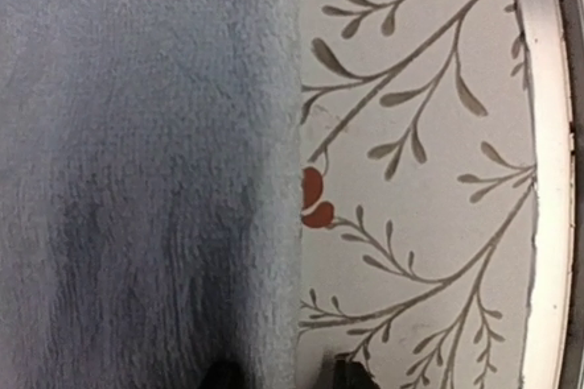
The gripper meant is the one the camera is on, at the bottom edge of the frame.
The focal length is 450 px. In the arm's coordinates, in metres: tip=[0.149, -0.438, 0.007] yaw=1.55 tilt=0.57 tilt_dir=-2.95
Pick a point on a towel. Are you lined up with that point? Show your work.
Towel: pixel (83, 96)
Where the gripper would land: (288, 379)
Error right in the picture ≈ -0.052 m
Error up in the picture ≈ 0.068 m
Picture right, in the arm's axes = (cos(yaw), sin(yaw)) = (cos(1.55), sin(1.55)) = (0.021, 1.000)
Picture up, in the arm's axes = (-sin(yaw), cos(yaw)) = (-1.000, 0.021)
Move = error right × picture right + error up × picture up = -0.052 × (0.021, 1.000) + 0.068 × (-1.000, 0.021) = (-0.069, -0.051) m
Target = tip + move = (0.149, -0.438) + (-0.069, -0.051) = (0.080, -0.489) m
Length of the move = √((-0.069)² + (-0.051)²) = 0.086 m
Lined up (within 0.02 m)? 0.086 ≥ 0.02, so no
